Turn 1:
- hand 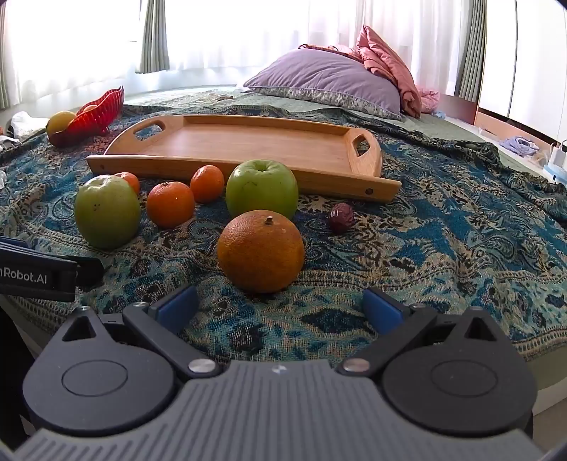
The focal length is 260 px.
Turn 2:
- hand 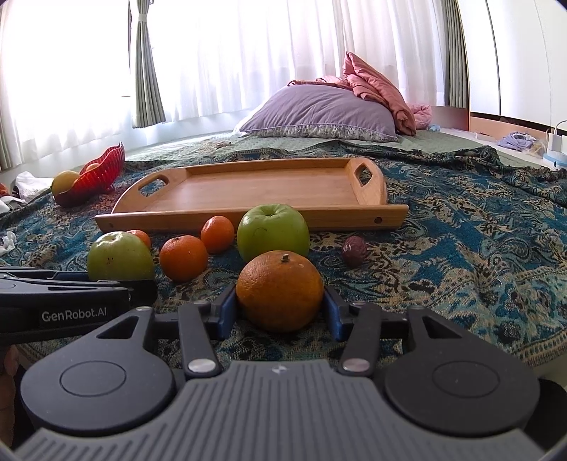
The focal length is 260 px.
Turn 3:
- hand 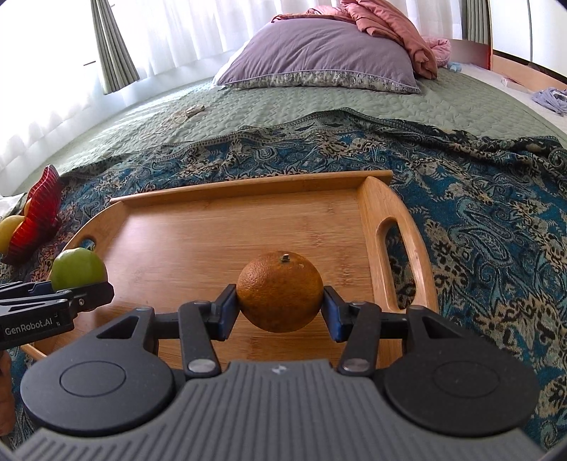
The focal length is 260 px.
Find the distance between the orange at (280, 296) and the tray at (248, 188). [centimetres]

19.0 cm.

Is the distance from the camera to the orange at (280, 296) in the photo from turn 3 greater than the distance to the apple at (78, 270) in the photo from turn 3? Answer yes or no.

No.

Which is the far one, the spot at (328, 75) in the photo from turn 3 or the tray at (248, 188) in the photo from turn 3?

The spot at (328, 75) in the photo from turn 3.

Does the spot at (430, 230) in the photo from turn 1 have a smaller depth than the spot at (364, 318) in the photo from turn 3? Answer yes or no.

No.

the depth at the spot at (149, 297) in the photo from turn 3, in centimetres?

21.0 cm.

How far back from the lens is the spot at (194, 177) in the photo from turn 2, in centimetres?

48.6 cm.

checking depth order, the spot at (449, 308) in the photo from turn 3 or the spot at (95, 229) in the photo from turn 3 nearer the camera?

The spot at (449, 308) in the photo from turn 3.

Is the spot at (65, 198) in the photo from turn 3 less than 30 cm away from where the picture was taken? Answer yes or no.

No.

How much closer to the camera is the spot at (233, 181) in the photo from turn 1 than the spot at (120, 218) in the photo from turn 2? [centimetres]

8.8 cm.

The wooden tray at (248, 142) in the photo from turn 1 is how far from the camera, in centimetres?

37.0 cm.

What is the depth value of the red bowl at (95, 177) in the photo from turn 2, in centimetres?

43.7 cm.

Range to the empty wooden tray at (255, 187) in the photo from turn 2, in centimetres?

38.2 cm.

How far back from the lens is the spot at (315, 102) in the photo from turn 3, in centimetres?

58.1 cm.

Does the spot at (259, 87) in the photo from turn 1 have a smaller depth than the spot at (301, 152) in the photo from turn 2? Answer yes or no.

No.

